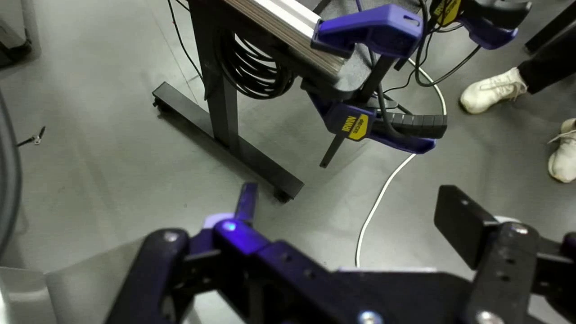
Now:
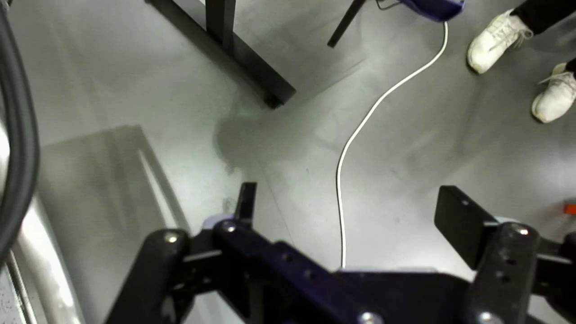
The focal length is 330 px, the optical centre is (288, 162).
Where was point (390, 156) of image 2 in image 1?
[409, 236]
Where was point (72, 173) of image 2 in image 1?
[91, 292]
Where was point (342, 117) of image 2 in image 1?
[354, 202]
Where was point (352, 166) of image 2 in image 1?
[371, 251]
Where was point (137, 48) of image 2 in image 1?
[151, 161]
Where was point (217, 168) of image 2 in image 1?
hidden
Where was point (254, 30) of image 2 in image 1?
[258, 129]
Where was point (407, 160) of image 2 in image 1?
[428, 239]
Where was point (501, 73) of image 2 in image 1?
[508, 138]
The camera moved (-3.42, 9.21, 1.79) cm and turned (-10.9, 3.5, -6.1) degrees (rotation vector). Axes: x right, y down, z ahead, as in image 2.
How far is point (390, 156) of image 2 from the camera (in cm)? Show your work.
Same point in image 1: (409, 236)
Lens distortion: small
With the camera's turn undone = (409, 236) rotated by (10.9, -3.5, 6.1) degrees = (379, 182)
Parallax in y = 182 − 156 = 26 px
Pixels from centre = 182 − 162 = 20 px
Depth = (focal length × move down − pixels from centre × move ahead) ÷ parallax = (330 × 9.21 − 20 × 1.79) ÷ 26 = (3039.3 − 35.8) ÷ 26 = 3003.5 ÷ 26 = 115.5 cm
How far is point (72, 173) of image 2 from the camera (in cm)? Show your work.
Same point in image 1: (91, 292)
Lens distortion: small
With the camera's turn undone = (91, 292) rotated by (10.9, -3.5, 6.1) degrees = (64, 205)
Parallax in y = 205 − 173 = 32 px
Pixels from centre = 205 − 162 = 43 px
Depth = (focal length × move down − pixels from centre × move ahead) ÷ parallax = (330 × 9.21 − 43 × 1.79) ÷ 32 = (3039.3 − 76.97) ÷ 32 = 2962.33 ÷ 32 = 92.6 cm
